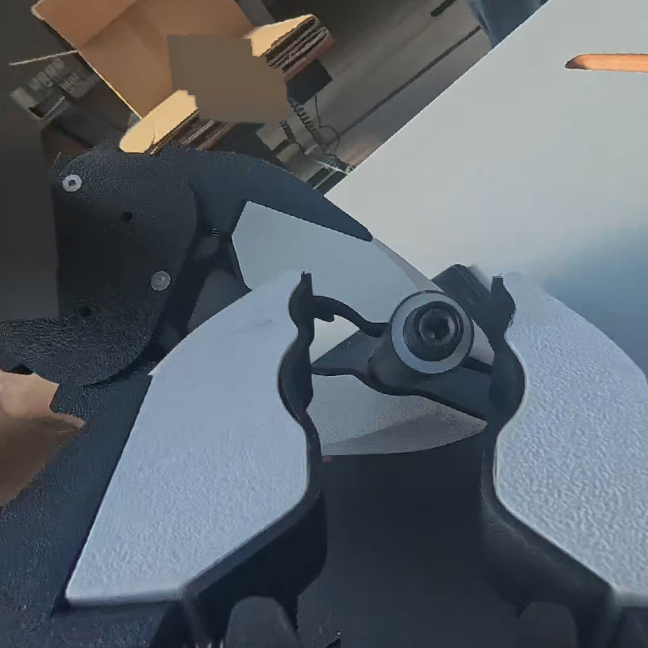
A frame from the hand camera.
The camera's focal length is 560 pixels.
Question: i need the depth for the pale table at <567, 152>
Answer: 37.1 cm

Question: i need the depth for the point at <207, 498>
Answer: 7.5 cm

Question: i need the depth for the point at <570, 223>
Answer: 31.9 cm

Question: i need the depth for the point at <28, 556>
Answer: 7.1 cm

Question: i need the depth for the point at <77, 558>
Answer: 7.0 cm

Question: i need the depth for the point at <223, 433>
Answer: 8.5 cm

